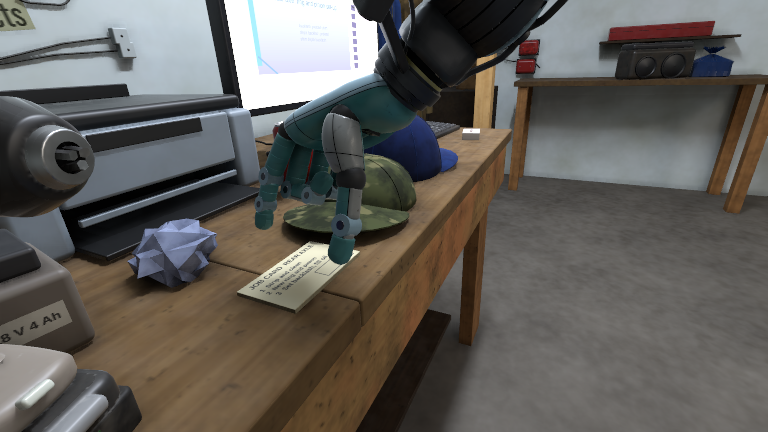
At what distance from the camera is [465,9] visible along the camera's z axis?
10.52 inches

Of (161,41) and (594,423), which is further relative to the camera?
(594,423)

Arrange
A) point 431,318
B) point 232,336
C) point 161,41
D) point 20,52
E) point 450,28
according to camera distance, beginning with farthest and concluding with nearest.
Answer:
point 431,318 > point 161,41 > point 20,52 > point 232,336 > point 450,28

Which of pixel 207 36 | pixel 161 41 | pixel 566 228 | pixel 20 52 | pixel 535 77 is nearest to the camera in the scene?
pixel 20 52

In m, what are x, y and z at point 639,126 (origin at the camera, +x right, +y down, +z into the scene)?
(2.044, -0.716, 2.927)

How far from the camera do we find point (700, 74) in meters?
2.439

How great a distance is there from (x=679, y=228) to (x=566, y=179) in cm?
109.9

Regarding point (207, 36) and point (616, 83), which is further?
point (616, 83)

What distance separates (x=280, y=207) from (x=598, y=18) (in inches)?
126.07

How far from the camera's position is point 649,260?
1.952 m

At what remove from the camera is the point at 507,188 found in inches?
122.89

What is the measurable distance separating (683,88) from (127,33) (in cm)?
343.4

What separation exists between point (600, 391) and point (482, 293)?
0.619 meters

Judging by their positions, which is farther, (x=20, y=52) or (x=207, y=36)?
(x=207, y=36)

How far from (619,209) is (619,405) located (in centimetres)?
185.0

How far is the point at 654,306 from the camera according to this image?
1.595 metres

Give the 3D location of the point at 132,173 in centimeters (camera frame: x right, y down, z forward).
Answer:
(-35.8, -6.0, 52.1)

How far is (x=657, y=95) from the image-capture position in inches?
110.52

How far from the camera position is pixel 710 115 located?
8.907 ft

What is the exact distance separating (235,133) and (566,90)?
10.218 ft

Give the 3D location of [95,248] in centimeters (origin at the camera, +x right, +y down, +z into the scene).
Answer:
(-37.1, 4.2, 47.0)

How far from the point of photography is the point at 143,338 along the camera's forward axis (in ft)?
1.068

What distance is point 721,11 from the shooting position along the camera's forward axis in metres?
2.496
